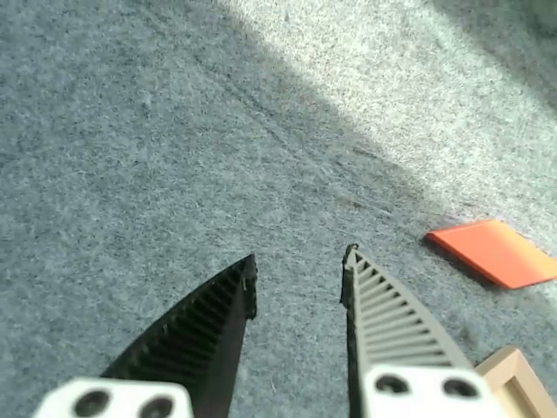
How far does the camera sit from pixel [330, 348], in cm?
18.7 centimetres
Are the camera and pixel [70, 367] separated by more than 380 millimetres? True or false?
false
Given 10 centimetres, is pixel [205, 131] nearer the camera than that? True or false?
false
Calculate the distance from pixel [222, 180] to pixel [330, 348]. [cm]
9.5 centimetres
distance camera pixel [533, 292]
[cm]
20.3 centimetres
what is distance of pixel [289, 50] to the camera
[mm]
194 millimetres
